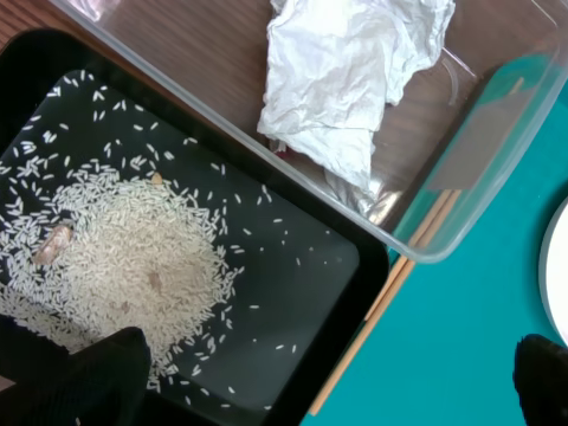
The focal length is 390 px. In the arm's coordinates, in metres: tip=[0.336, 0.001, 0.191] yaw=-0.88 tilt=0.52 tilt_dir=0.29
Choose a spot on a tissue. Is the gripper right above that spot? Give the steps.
Tissue: pixel (352, 46)
Spot straight below the gripper: (276, 263)
Gap right in the picture ~ 0.043 m
Gap up in the picture ~ 0.146 m
Picture right, in the arm's axes = (cos(yaw), sin(yaw)) = (cos(-0.88), sin(-0.88)) = (0.637, -0.771)
Picture up, in the arm's axes = (-sin(yaw), cos(yaw)) = (0.771, 0.637)
Move = gap right * picture right + gap up * picture up = 0.043 * (0.637, -0.771) + 0.146 * (0.771, 0.637) = (0.140, 0.060) m
Target = tip + move = (0.336, 0.001) + (0.140, 0.060) = (0.476, 0.061) m
Distance to move = sqrt(0.140**2 + 0.060**2) = 0.152 m
Lined up (within 0.02 m)? 0.152 >= 0.02, so no
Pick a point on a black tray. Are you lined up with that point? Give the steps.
Black tray: pixel (315, 297)
Spot straight below the gripper: (276, 263)
Gap right in the picture ~ 0.029 m
Gap up in the picture ~ -0.026 m
Picture right, in the arm's axes = (cos(yaw), sin(yaw)) = (cos(-0.88), sin(-0.88)) = (0.637, -0.771)
Picture up, in the arm's axes = (-sin(yaw), cos(yaw)) = (0.771, 0.637)
Move = gap right * picture right + gap up * picture up = 0.029 * (0.637, -0.771) + (-0.026) * (0.771, 0.637) = (-0.002, -0.039) m
Target = tip + move = (0.336, 0.001) + (-0.002, -0.039) = (0.334, -0.038) m
Distance to move = sqrt((-0.002)**2 + (-0.039)**2) = 0.039 m
Lined up (within 0.02 m)? 0.039 >= 0.02, so no
